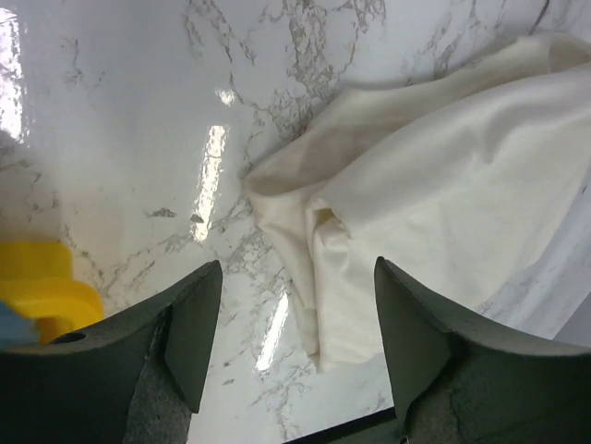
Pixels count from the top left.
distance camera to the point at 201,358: 12.0 cm.
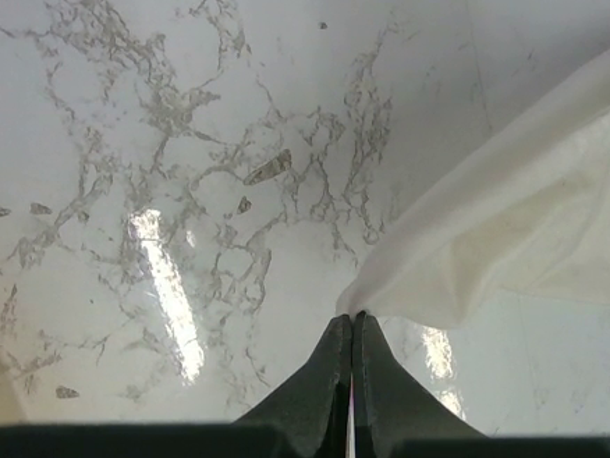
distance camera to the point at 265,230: 27.2 cm.
